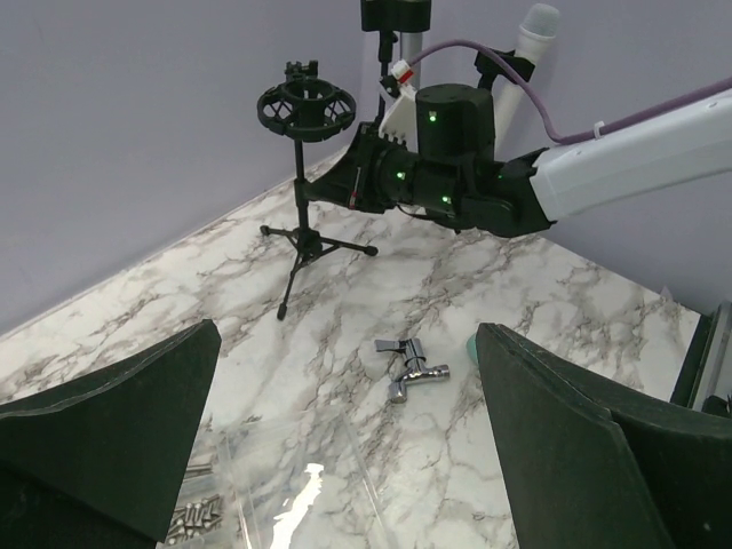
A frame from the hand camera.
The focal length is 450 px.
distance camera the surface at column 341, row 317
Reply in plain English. The distance between the lens and the surface at column 341, row 317 is 63.5 centimeters.
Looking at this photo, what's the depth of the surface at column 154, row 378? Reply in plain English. From the viewpoint of this photo, the surface at column 154, row 378 is 10.6 centimeters away.
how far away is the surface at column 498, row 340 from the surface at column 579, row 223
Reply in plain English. The vector from the surface at column 579, row 223 to the surface at column 498, row 340 has a length of 74.0 centimeters.
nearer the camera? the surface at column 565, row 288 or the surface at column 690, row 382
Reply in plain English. Out of the surface at column 565, row 288 and the surface at column 690, row 382, closest to the camera is the surface at column 690, row 382.
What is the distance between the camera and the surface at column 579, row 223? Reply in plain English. The depth at the surface at column 579, row 223 is 77.9 centimeters.
